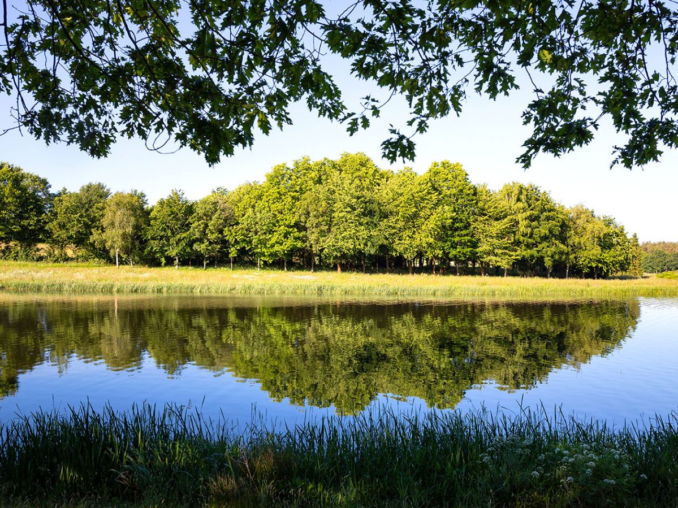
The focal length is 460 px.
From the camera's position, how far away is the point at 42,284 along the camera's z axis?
132ft

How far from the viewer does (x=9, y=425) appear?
28.7 feet

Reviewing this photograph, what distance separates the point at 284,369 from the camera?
1384cm

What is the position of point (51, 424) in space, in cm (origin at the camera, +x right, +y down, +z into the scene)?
(-384, 228, 626)

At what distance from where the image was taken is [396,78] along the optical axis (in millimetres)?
6471

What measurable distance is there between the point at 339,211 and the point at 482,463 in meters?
50.5

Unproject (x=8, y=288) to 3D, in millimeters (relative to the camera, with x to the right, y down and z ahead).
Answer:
(-28582, 3000, 40691)

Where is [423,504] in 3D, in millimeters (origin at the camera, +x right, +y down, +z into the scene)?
(891, 2620, 4750)

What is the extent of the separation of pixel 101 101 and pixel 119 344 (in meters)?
13.1

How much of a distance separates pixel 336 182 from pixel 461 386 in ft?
158

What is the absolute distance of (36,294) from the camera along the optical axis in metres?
36.6

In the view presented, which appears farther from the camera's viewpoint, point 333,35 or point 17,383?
point 17,383

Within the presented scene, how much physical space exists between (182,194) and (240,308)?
141 ft

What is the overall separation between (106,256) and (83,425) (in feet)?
219

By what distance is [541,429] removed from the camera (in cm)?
777

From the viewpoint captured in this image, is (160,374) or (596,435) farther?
(160,374)

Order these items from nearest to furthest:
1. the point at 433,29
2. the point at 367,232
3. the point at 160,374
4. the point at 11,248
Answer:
the point at 433,29, the point at 160,374, the point at 367,232, the point at 11,248

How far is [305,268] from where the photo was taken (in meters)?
64.0

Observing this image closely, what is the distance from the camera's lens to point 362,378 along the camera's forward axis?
41.6 feet

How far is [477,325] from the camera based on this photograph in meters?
22.4

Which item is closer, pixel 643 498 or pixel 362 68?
pixel 643 498

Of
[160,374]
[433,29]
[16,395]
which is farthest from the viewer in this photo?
[160,374]

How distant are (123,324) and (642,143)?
891 inches
